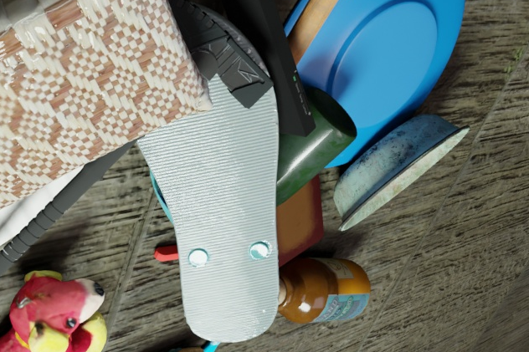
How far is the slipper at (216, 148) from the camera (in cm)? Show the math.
Edge pixels: (209, 8), (207, 339)
Actual size across the view ≈ 23.4 cm
Size in the image = √((209 − 207)² + (339 − 8)²) = 331 px
Focal length ≈ 770 px
Distance = focal length × actual size ÷ size in the image = 770 × 23.4 ÷ 331 = 54.4 cm
